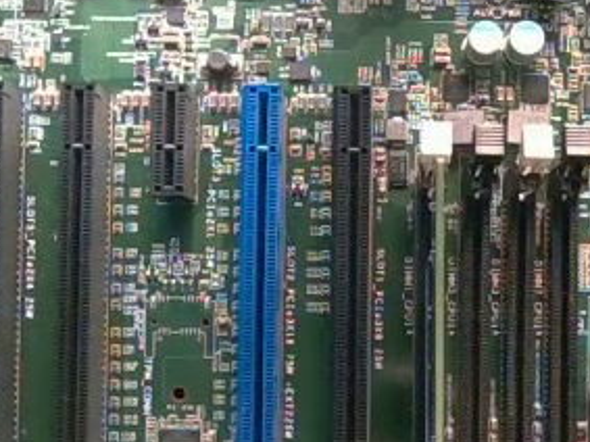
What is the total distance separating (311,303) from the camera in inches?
7.61

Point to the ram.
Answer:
(440,390)

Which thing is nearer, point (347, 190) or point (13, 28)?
point (347, 190)

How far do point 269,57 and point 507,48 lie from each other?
0.184 ft

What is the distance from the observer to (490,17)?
19.7 centimetres

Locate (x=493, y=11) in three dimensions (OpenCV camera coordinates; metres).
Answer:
(0.048, -0.050, 0.197)

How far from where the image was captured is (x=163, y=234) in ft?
0.653

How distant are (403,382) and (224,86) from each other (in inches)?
3.22

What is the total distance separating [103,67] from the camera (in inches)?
8.07

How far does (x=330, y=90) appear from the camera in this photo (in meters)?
0.199

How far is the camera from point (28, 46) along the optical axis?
0.680 ft

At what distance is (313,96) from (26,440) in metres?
0.105

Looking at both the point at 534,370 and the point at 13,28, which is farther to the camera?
the point at 13,28

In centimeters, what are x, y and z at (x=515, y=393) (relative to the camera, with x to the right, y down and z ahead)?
(5.1, 4.0, 18.4)

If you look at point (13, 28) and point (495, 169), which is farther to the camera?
point (13, 28)

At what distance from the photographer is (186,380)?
7.65 inches

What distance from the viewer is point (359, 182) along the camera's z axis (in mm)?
188

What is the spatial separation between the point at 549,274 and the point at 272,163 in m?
0.069
